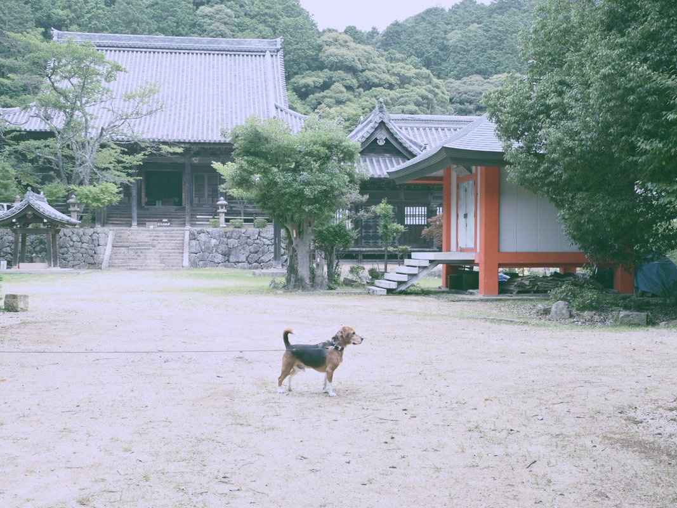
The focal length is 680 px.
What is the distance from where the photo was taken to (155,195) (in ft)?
106

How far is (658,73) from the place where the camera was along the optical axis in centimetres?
886

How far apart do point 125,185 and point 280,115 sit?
7.87 metres

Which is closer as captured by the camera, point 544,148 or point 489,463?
point 489,463

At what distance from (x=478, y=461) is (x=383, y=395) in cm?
168

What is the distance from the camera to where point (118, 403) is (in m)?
5.17

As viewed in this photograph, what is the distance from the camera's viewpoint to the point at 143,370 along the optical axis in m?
6.48

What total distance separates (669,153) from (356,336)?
547cm

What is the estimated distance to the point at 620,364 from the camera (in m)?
6.84

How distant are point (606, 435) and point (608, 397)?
1.09m

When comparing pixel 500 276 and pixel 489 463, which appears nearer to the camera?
pixel 489 463

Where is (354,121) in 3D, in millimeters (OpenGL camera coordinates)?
(930, 7437, -38021)

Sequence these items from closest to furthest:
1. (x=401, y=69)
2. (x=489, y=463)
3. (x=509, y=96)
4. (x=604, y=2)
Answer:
(x=489, y=463) → (x=604, y=2) → (x=509, y=96) → (x=401, y=69)

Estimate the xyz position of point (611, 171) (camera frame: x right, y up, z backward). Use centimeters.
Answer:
(428, 130, -1054)

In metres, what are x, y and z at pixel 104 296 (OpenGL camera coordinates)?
(-5.05, -0.92, -14.69)

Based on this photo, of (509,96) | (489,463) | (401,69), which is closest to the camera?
(489,463)

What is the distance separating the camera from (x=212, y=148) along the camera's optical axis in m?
28.8

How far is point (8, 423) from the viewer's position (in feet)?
15.1

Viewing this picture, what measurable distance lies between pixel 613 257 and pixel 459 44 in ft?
139

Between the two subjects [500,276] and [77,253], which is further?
[77,253]

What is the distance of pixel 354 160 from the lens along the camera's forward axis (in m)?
16.5

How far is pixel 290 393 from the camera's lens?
18.1 feet

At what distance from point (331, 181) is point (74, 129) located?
48.0 feet
